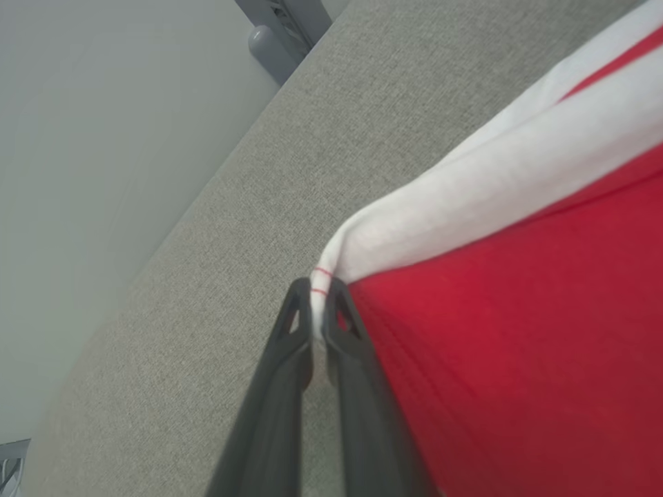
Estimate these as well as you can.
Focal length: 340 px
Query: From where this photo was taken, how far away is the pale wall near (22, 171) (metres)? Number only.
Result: 0.363
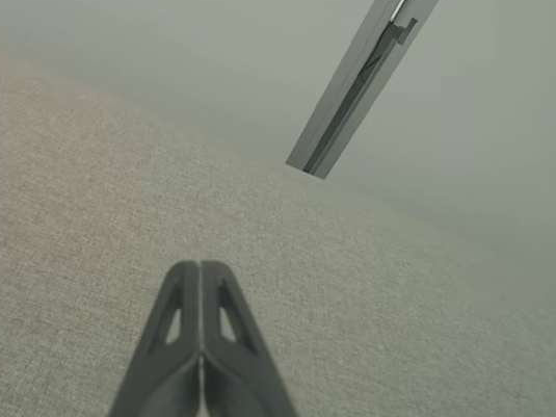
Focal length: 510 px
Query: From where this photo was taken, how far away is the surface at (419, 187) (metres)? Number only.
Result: 0.820
